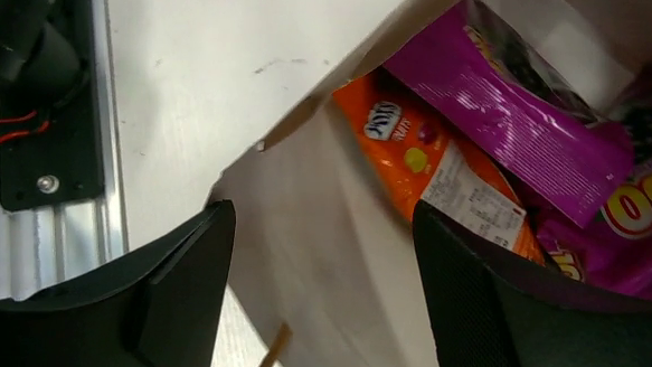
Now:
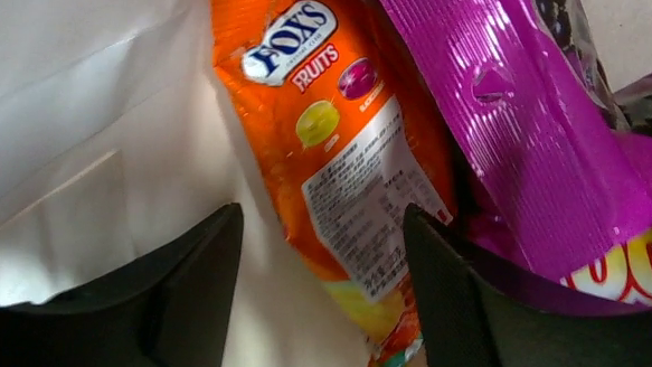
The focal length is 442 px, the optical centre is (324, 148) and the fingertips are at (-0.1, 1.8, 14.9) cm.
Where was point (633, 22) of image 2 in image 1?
[593, 65]
